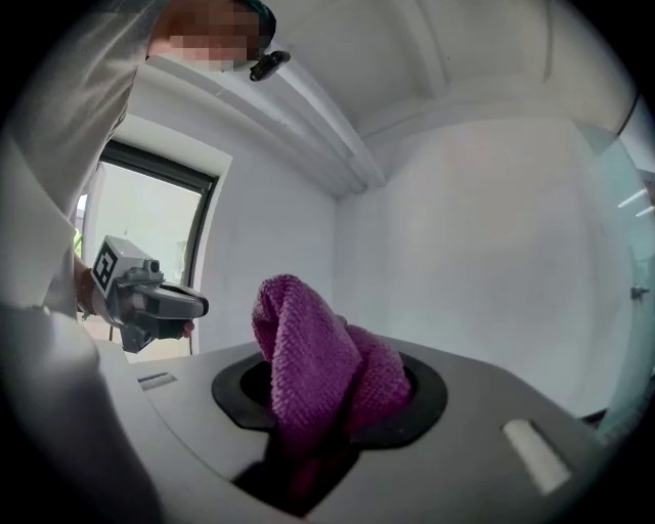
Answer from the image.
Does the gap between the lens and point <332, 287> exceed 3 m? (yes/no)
no
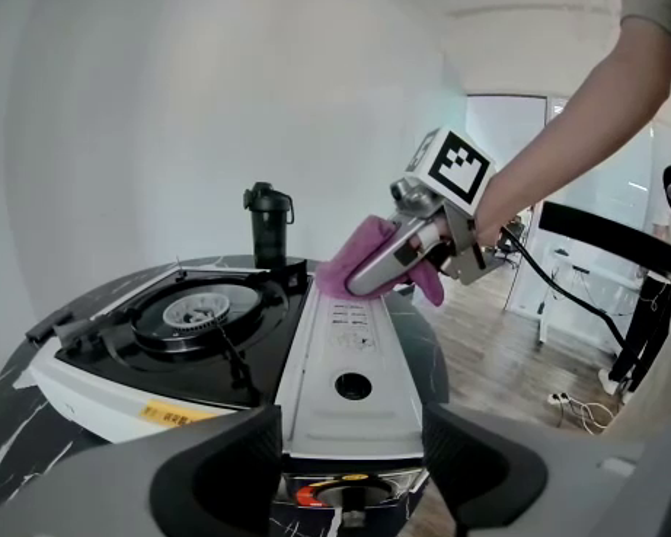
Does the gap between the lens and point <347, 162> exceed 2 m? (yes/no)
no
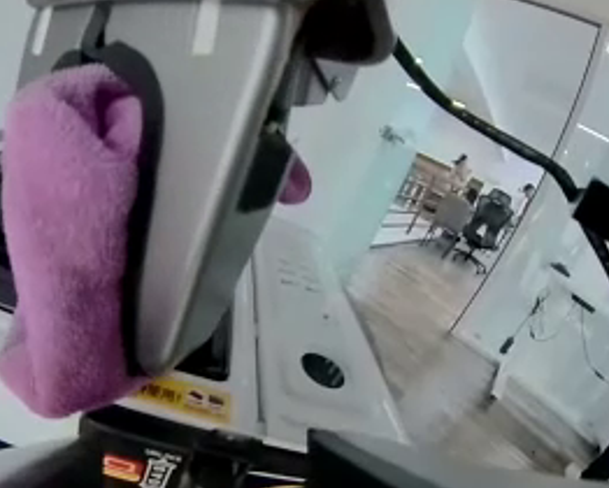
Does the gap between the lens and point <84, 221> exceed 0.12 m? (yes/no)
no
